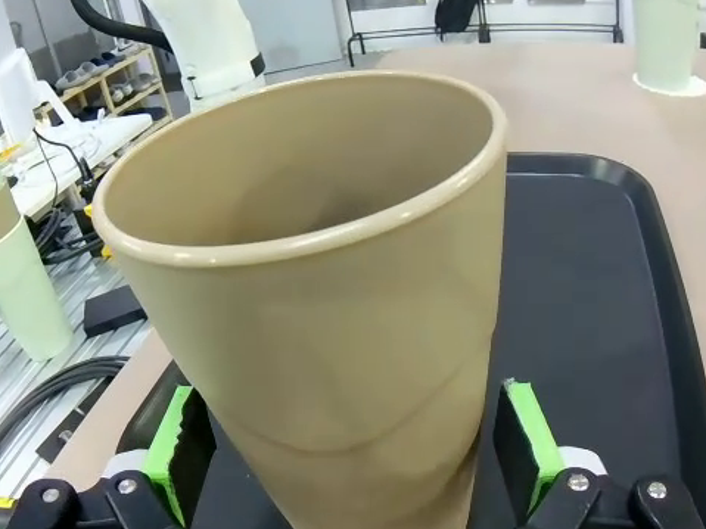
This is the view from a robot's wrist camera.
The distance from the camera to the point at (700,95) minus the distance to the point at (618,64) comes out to -106 millimetres.
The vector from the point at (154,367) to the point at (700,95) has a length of 586 millimetres.
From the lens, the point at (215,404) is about 105 millimetres away.
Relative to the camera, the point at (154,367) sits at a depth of 290 millimetres.
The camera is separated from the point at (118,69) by 2708 millimetres.
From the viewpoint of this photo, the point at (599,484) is 90 millimetres away.
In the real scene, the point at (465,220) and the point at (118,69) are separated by 3145 millimetres, point to point.
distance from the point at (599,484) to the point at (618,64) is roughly 647 millimetres
